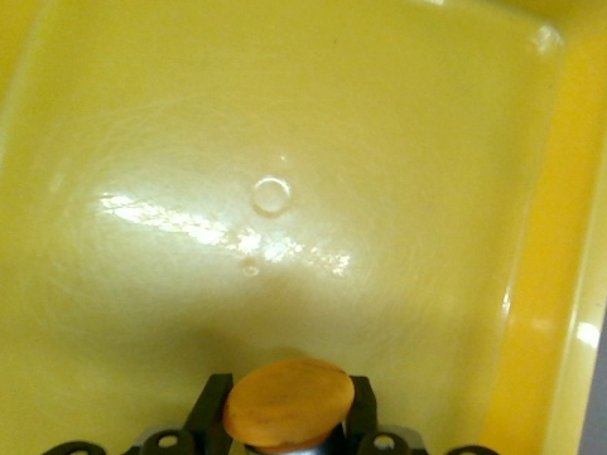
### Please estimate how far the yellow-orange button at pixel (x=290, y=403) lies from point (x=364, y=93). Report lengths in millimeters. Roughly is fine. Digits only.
130

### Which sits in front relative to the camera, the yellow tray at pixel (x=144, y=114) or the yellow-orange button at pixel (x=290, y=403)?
yellow-orange button

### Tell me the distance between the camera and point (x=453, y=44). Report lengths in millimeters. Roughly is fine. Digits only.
212

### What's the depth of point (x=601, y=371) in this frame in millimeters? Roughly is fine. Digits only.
204

